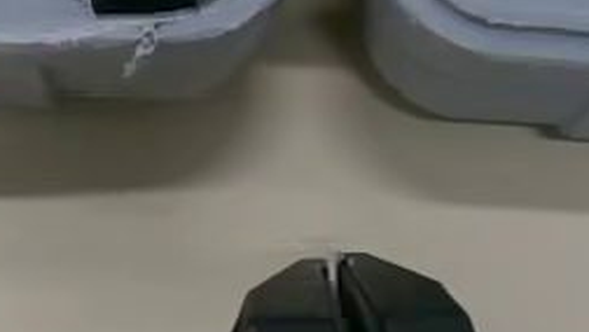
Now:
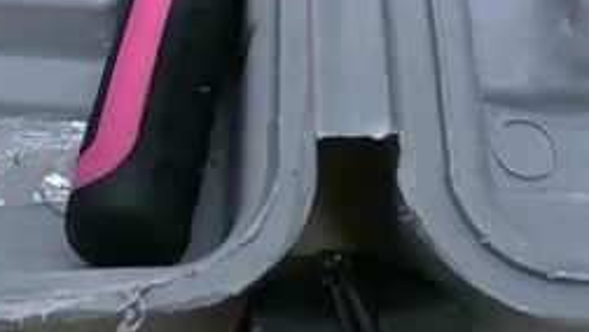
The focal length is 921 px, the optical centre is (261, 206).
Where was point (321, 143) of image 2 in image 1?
out of view
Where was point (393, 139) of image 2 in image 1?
out of view
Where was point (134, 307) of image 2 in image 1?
[149, 36]
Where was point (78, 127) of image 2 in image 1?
out of view
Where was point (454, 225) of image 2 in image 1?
out of view
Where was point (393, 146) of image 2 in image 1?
out of view
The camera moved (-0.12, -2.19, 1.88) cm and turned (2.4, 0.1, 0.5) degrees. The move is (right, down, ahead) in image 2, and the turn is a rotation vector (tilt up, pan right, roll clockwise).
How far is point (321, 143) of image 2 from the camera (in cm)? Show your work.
Same point in image 1: out of view, so can't triangulate
Depth by eye ~ 8.9 cm
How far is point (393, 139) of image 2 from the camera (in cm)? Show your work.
Same point in image 1: out of view, so can't triangulate
Depth by eye ~ 8.9 cm
